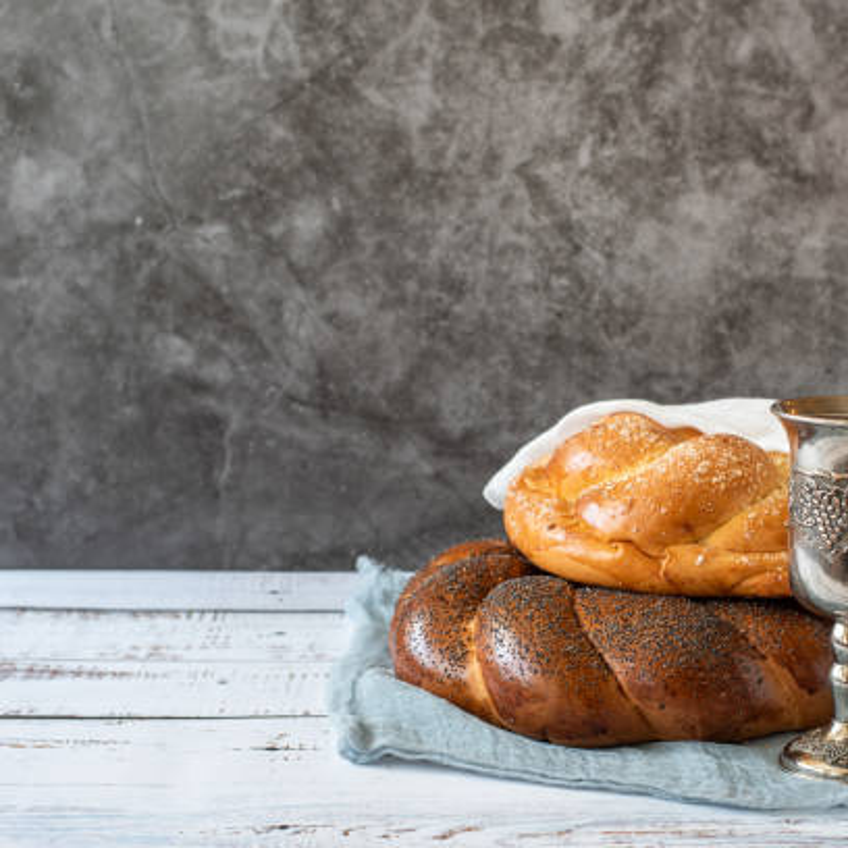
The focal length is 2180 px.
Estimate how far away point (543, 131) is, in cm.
112.3
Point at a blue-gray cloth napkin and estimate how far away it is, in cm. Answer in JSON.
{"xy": [616, 770], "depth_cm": 84.1}
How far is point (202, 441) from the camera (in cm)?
115.1
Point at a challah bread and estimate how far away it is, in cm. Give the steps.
Pixel: (605, 655)
Endpoints: (393, 626), (826, 689)
Span in the image = sqrt((826 - 393)^2 + (689 - 626)^2) = 438 px
Real span: about 17.4 cm
Depth = focal length * real span / span in the image = 2180 * 17.4 / 438 = 86.6 cm
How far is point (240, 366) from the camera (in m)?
1.142
